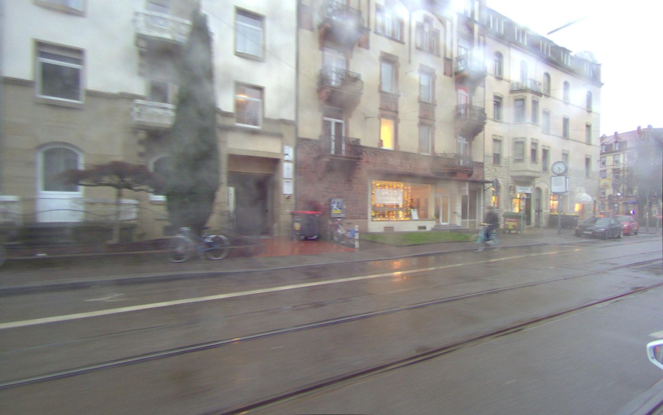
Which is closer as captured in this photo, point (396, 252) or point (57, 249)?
point (57, 249)

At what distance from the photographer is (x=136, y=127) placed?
43.5 ft

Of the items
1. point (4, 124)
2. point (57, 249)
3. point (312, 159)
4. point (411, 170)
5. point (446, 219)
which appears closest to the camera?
point (57, 249)

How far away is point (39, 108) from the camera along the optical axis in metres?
12.7

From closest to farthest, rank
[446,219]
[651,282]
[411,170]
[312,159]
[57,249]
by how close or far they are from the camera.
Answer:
[651,282] → [57,249] → [312,159] → [411,170] → [446,219]

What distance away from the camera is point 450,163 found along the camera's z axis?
2485cm

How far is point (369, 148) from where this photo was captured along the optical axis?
2094 cm

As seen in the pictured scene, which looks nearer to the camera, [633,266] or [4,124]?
[633,266]

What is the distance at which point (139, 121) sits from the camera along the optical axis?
1405 cm

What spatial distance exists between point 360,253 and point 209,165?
5753mm

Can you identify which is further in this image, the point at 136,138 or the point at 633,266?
the point at 136,138

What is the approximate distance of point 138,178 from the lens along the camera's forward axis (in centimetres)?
1048

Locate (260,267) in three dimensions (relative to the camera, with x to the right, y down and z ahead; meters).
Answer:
(-2.01, 1.49, 9.28)

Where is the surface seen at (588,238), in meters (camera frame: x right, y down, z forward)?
(17.67, 1.92, 23.64)

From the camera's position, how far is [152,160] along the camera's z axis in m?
14.7

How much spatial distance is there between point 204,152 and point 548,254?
12296mm

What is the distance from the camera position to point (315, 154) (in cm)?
1890

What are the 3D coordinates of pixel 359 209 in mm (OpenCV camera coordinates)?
(1543, -32, 20555)

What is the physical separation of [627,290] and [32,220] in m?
18.0

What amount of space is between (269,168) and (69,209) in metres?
9.17

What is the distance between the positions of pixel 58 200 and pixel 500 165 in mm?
29105

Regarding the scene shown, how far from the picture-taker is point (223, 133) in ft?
52.4

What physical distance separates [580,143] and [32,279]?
146 feet
